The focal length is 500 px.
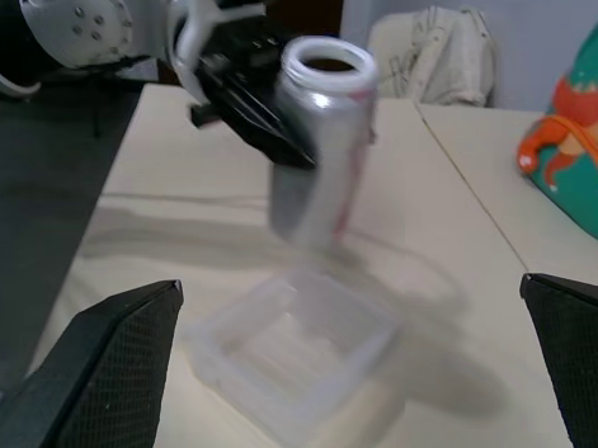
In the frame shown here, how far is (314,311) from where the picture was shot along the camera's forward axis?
0.391 metres

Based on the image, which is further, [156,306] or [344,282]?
[344,282]

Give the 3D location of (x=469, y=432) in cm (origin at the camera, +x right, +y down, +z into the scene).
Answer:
(11.3, 13.8, 32.1)

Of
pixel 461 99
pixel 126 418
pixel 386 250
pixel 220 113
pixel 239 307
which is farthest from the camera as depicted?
pixel 461 99

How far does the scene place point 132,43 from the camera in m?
0.335

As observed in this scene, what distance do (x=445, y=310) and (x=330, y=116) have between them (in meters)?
0.230

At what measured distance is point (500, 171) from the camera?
0.639 m

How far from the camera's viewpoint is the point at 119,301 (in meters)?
0.081

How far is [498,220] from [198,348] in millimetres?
358

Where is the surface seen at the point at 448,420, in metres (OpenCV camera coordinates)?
(0.101, 0.133, 0.327)

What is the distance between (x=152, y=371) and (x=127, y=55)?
30.7cm

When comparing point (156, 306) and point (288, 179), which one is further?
point (288, 179)

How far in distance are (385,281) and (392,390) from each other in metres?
0.114

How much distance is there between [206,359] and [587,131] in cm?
47.8

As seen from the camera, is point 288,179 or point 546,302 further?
point 288,179

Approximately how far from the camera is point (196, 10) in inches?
11.26

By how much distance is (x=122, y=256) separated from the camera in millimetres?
431

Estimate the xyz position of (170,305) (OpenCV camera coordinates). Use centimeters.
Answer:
(-2.4, 1.5, 9.4)

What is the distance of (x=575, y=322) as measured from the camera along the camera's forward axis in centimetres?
8.1

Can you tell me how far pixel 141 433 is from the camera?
0.254ft

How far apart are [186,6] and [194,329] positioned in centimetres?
21.5

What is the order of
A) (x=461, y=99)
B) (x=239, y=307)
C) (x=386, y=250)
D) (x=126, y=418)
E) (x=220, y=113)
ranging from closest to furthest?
(x=126, y=418)
(x=220, y=113)
(x=239, y=307)
(x=386, y=250)
(x=461, y=99)

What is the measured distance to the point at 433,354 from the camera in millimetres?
372
